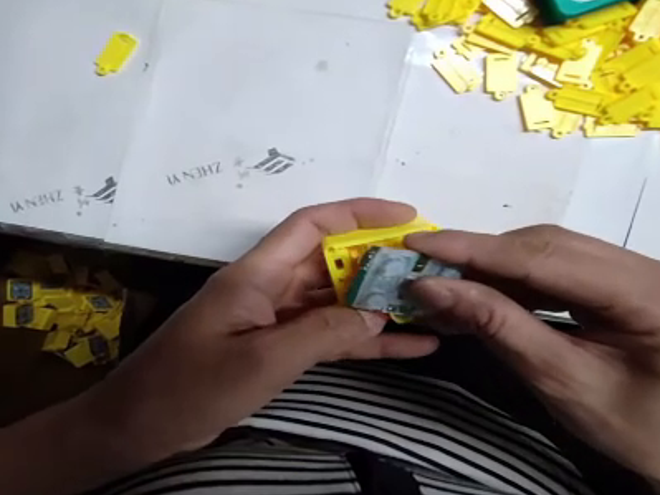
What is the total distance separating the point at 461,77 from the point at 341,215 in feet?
0.391

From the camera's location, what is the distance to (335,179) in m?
0.263

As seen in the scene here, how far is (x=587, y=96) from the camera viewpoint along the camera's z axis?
9.69 inches

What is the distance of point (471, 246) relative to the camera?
16.6 cm

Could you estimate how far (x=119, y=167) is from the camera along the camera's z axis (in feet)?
0.877

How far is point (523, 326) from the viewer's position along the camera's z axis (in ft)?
0.554

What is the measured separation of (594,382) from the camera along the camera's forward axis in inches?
6.36

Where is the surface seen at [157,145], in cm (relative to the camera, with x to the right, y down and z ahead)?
(-8.9, -6.9, 26.4)

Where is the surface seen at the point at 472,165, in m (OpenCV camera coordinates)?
(0.068, -0.053, 0.258)

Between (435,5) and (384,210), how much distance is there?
140 mm

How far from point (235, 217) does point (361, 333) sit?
0.117 meters

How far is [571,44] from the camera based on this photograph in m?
0.236

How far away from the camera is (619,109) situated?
0.811 feet

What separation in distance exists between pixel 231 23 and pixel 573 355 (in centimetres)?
24.1

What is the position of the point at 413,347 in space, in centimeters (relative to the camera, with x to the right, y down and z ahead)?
(3.0, 4.8, 20.4)

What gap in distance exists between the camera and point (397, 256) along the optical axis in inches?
6.97
